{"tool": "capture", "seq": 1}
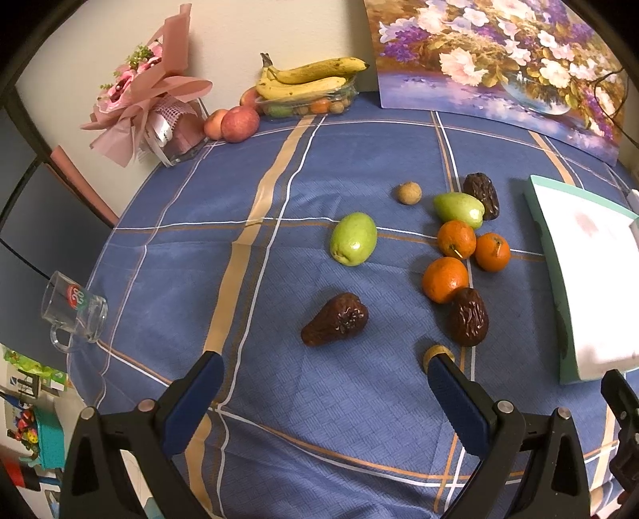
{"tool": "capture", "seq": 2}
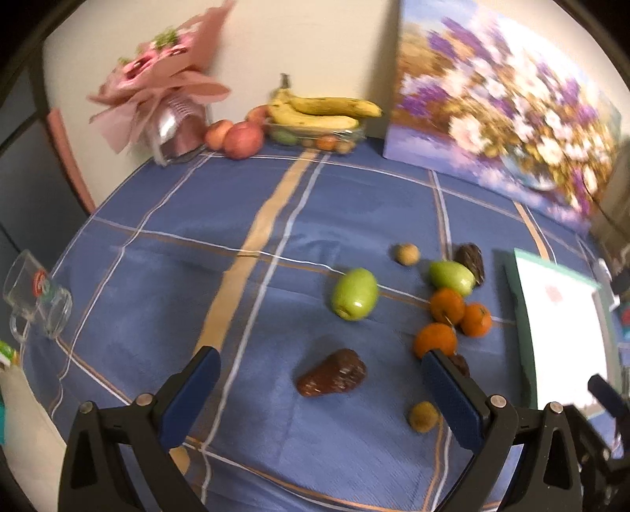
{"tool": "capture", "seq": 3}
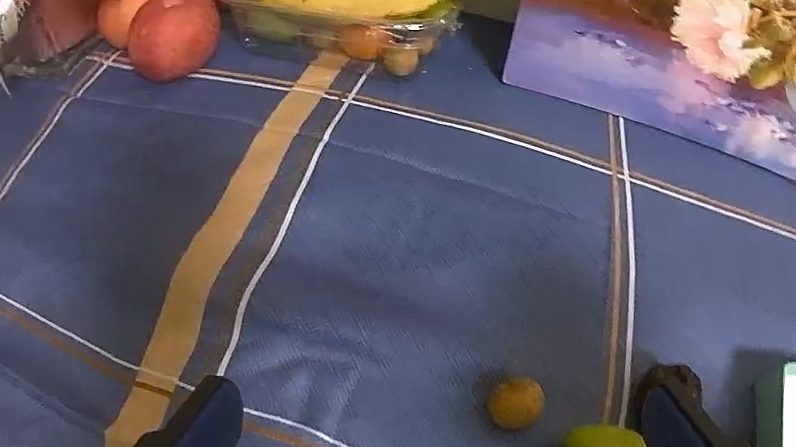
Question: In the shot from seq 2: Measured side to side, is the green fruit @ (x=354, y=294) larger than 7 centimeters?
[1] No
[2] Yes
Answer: [1]

